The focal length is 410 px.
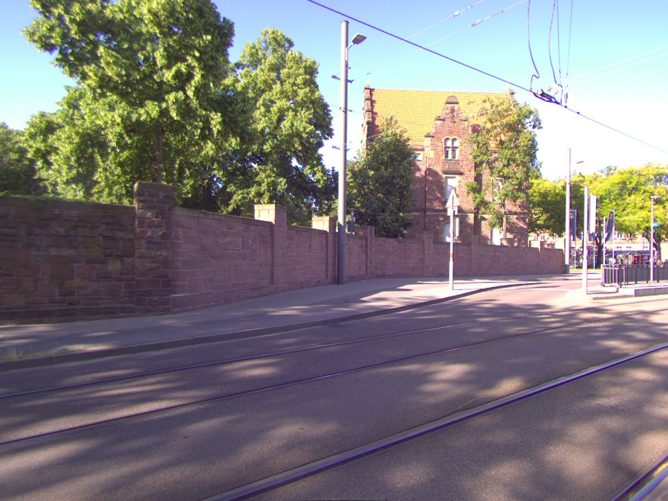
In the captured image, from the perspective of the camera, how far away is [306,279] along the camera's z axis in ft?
49.4

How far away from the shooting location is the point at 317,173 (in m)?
32.0

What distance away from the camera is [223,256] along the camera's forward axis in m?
10.9

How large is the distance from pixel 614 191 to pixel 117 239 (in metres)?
57.9

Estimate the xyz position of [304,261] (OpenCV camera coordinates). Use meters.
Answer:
(-1.06, 0.41, 15.03)

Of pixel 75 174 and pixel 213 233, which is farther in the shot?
pixel 75 174

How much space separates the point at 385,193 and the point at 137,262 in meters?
18.8

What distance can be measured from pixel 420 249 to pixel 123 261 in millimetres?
18063

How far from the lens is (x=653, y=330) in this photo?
8264 mm

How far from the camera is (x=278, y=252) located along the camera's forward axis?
13233 mm

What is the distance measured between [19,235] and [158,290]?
2628 millimetres

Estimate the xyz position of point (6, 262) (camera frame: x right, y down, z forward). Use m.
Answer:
(-6.08, 0.21, 7.81)

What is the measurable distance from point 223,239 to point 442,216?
35.5 m

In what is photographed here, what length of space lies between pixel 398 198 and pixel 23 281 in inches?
869

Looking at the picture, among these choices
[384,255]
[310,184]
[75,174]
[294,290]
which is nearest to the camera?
[294,290]

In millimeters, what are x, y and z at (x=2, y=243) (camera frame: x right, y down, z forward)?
(-6121, -126, 7784)

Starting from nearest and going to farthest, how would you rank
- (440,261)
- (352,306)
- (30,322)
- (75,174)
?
(30,322), (352,306), (75,174), (440,261)

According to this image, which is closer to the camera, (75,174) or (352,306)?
(352,306)

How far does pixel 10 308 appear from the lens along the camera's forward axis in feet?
25.5

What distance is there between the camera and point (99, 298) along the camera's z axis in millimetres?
8567

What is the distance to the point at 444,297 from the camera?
14.1 meters

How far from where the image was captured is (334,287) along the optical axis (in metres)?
14.5

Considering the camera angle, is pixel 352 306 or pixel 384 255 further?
pixel 384 255
